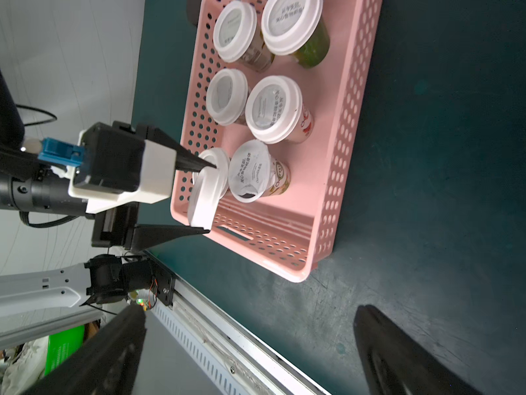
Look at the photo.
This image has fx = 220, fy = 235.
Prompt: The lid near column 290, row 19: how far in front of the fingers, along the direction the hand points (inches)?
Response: 9.9 inches

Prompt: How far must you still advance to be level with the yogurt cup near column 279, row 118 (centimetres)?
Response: 19.3 centimetres

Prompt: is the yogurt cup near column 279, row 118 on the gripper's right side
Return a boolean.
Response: true

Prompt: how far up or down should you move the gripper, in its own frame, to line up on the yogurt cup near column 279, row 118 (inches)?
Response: up 1.8 inches

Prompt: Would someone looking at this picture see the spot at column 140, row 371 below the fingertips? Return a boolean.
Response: true

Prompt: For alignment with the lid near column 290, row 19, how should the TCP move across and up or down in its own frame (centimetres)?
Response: right 4.9 centimetres, then up 14.1 centimetres

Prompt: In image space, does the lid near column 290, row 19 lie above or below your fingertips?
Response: above

